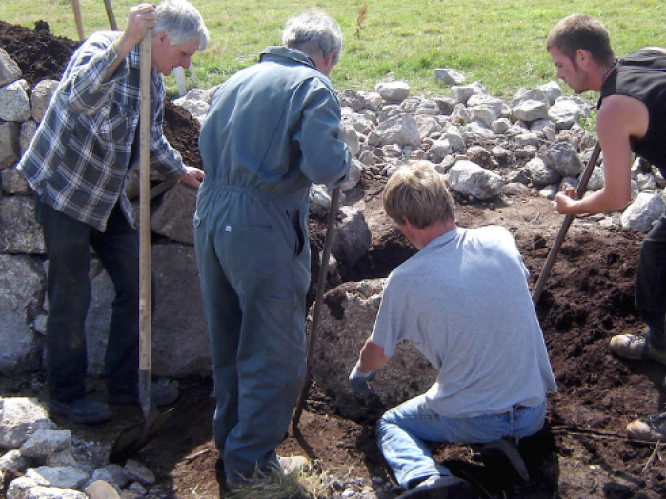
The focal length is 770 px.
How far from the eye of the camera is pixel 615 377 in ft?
13.2

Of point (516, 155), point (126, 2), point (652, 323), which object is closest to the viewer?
point (652, 323)

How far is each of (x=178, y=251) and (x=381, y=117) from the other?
379cm

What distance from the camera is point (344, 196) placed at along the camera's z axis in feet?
21.0

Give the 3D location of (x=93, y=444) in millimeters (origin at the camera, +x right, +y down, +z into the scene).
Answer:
(-1217, 993, 3971)

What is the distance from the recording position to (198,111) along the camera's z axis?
753 centimetres

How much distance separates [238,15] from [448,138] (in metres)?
7.52

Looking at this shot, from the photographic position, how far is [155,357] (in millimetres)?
4605

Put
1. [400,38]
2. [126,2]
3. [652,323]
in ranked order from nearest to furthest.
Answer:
1. [652,323]
2. [400,38]
3. [126,2]

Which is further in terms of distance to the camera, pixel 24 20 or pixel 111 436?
pixel 24 20

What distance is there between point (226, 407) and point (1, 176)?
2315 mm

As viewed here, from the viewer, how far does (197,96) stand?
8378 millimetres

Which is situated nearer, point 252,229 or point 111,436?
point 252,229

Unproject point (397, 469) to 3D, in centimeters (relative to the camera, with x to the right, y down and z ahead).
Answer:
(27, 93, 324)

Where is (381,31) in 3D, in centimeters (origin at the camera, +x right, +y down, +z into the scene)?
(74, -329, 1158)

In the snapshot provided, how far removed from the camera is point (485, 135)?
7.25 meters

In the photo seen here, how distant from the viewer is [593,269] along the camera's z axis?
15.7 ft

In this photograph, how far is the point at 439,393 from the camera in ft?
10.6

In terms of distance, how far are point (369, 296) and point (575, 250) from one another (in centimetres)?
171

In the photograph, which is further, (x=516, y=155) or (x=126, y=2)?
(x=126, y=2)

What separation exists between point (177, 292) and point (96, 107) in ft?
4.64

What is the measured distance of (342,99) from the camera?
8174 millimetres

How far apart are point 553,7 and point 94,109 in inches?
423
